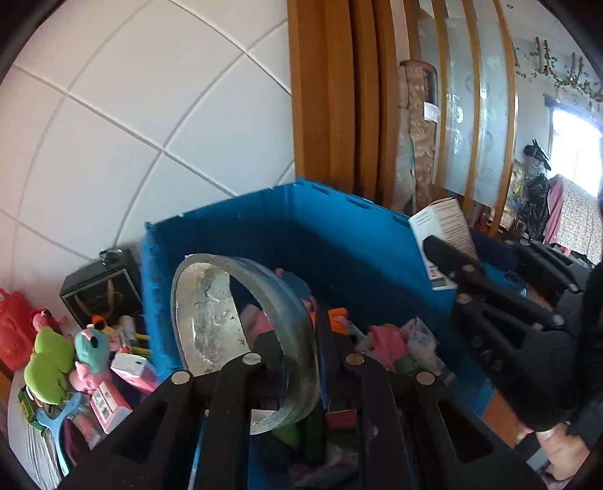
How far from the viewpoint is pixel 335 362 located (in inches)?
2.99

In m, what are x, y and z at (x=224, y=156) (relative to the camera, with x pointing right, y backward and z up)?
(-0.237, -0.655, 0.308)

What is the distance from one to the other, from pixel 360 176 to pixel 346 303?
1.759ft

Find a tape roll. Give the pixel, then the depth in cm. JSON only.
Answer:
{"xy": [241, 332], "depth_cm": 15.6}

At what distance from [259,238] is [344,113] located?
0.50 metres

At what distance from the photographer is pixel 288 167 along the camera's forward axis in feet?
2.62

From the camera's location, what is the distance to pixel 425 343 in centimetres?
29.7

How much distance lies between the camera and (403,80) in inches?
29.77

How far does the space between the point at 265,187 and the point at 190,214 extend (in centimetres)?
38.9

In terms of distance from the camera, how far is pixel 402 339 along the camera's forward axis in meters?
0.34

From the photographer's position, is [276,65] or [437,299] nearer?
[437,299]

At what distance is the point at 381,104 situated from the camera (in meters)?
0.74

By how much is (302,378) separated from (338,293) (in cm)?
45.7

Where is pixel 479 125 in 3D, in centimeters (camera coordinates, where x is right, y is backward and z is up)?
(103.7, -87.1, 74.5)

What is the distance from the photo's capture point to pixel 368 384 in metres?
0.06

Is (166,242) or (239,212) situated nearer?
(166,242)

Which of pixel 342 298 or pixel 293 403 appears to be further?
pixel 342 298

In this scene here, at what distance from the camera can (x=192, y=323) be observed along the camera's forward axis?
15.7cm
